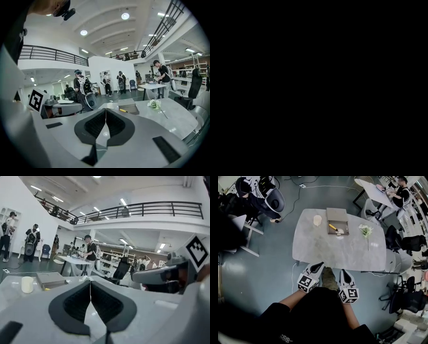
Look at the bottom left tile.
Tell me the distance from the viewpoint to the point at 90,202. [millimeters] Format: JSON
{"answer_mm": 4786}
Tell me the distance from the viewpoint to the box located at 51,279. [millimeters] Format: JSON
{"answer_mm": 528}
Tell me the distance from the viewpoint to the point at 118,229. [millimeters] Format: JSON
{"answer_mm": 3339}
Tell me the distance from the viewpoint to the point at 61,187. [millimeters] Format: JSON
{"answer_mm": 3625}
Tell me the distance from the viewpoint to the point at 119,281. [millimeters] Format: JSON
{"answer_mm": 1608}
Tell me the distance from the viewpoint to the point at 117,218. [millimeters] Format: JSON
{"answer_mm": 3049}
